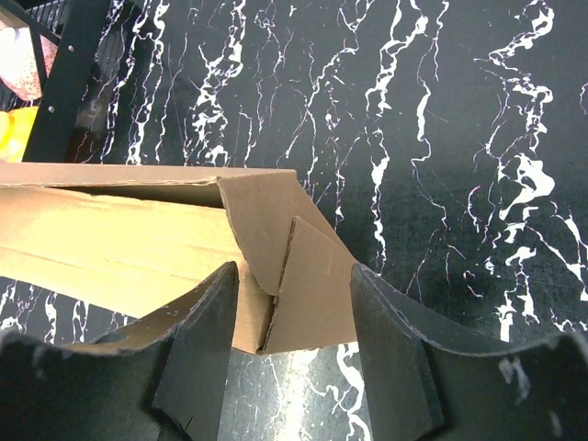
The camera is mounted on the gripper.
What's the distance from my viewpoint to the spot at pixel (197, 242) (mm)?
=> Maybe 168 mm.
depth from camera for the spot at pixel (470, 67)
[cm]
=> Roughly 33.2 cm from the viewpoint.
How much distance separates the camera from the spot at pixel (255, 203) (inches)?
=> 5.7 in.
